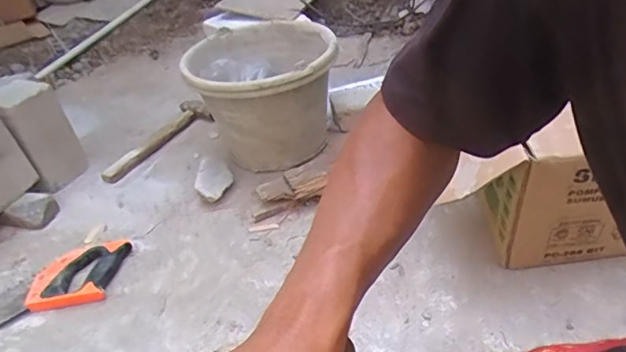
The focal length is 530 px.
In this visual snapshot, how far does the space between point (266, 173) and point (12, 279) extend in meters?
0.473

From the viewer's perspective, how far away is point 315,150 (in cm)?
110.4

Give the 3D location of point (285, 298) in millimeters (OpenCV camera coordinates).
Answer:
(-16, 71, 306)

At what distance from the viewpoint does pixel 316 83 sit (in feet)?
3.319

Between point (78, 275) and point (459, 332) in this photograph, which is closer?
point (459, 332)

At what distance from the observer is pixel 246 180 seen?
104.7 centimetres

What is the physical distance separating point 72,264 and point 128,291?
11.8 centimetres

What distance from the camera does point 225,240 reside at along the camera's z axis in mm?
936

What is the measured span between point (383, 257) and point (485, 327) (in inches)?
17.50

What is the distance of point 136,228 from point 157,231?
0.122 ft

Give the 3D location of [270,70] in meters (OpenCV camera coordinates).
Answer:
(-0.087, -0.218, 1.118)

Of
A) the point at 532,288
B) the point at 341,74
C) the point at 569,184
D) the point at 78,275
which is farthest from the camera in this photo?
the point at 341,74

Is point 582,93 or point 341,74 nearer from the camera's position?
point 582,93

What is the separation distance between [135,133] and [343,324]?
106.2 centimetres

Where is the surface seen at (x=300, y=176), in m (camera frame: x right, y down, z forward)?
(-0.022, 0.000, 0.964)

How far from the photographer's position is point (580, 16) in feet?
0.790

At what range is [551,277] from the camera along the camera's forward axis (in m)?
0.761

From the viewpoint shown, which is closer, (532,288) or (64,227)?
(532,288)

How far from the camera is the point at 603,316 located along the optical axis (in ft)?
2.301

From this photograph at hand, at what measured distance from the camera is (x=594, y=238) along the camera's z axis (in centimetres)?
72.2

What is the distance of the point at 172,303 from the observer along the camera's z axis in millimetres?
845

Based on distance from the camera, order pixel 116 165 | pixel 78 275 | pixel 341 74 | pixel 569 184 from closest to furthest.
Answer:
pixel 569 184 → pixel 78 275 → pixel 116 165 → pixel 341 74

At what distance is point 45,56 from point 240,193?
1016 mm
